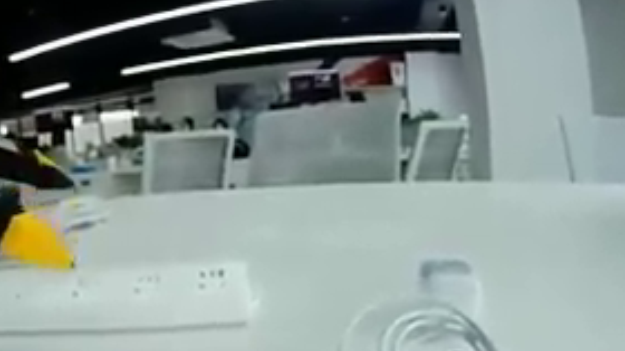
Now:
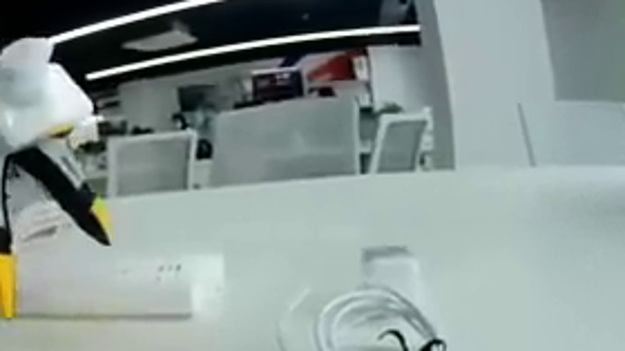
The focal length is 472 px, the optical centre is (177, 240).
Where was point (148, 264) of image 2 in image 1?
[187, 268]
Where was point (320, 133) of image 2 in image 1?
[359, 137]
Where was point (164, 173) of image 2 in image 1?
[199, 171]
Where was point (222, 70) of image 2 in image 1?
[260, 70]
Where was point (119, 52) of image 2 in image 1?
[157, 48]
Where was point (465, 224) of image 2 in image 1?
[511, 239]
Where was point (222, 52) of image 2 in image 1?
[261, 52]
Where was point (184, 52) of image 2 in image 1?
[222, 50]
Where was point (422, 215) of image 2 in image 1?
[468, 227]
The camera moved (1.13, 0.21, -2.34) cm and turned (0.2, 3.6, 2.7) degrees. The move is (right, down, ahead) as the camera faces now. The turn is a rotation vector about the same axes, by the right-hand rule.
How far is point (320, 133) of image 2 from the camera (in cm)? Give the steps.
In image 1: (359, 137)
Lens distortion: too large to triangulate
Estimated depth ≈ 124.7 cm
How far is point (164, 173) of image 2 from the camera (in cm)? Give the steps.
In image 1: (199, 171)
Lens distortion: small
Corrected for the turn = (199, 171) rotated by (-0.2, -3.6, -2.7) degrees = (166, 172)
Shift in x = 166 - 164 = 2 px, too small to triangulate
Estimated depth ≈ 194.3 cm
